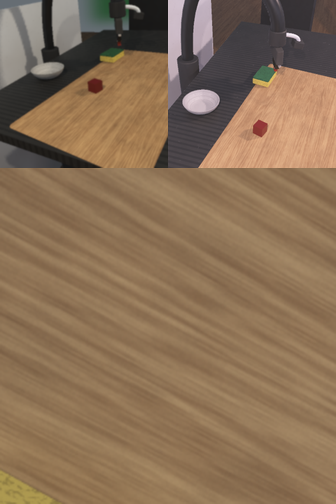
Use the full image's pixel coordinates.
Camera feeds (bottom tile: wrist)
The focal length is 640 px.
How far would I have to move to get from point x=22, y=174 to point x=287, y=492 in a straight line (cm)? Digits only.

10.5

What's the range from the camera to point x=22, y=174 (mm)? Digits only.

165

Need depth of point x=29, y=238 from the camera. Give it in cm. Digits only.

16.6

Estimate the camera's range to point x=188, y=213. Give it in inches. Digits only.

6.4

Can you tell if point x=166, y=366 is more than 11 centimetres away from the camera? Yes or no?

Yes

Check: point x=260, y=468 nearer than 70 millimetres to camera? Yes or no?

No

